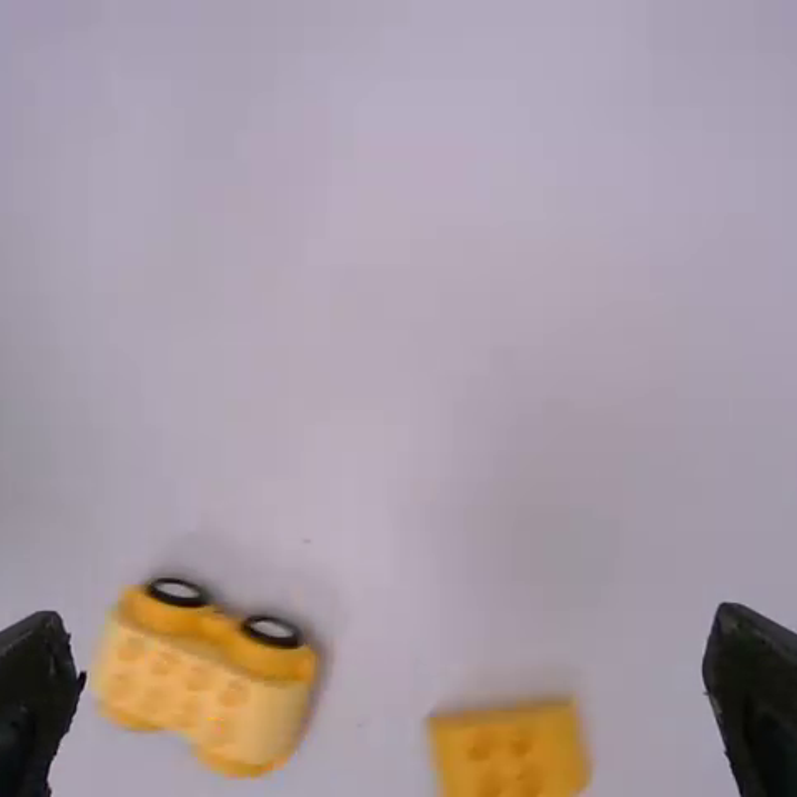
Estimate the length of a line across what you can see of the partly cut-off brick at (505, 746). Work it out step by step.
True size ≈ 6.4 cm
Endpoints: (429, 746), (588, 746)
Size in pixels = 588 − 429 = 159 px
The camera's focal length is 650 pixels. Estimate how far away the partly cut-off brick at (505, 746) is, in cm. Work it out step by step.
Distance from the camera = focal length × true size / size in pixels = 650 × 6.4 / 159 = 26.2 cm
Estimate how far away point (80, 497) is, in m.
0.316
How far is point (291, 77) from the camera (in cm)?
31.5
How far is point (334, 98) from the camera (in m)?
0.310
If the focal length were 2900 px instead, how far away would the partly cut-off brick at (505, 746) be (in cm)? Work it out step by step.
Distance from the camera = focal length × true size / size in pixels = 2900 × 6.4 / 159 = 116.7 cm
